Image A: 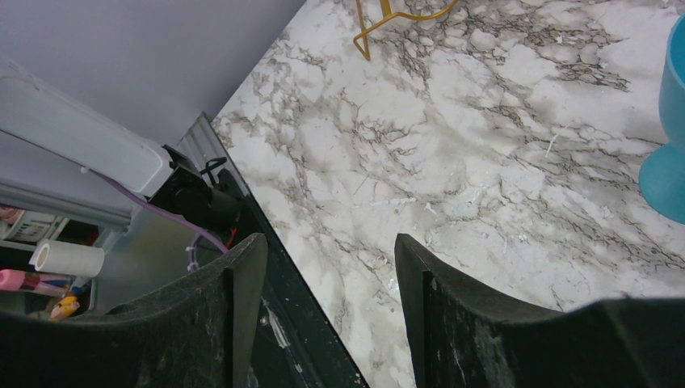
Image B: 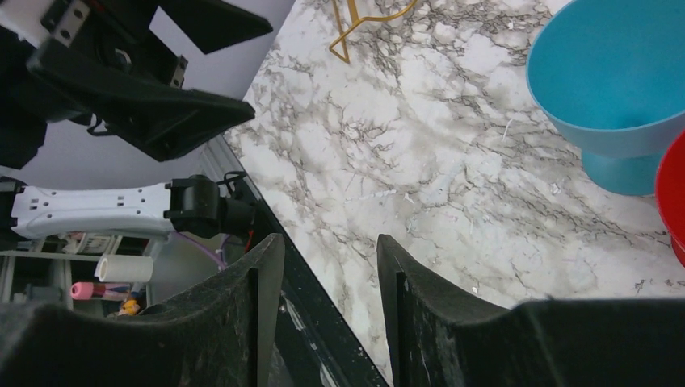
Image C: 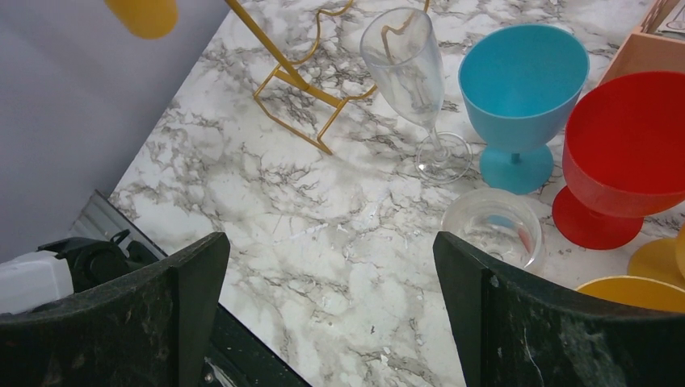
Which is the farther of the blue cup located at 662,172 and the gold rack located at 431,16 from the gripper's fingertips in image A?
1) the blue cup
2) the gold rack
2
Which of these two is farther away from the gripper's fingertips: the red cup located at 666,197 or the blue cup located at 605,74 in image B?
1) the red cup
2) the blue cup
2
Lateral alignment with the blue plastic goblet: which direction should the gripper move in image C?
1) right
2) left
1
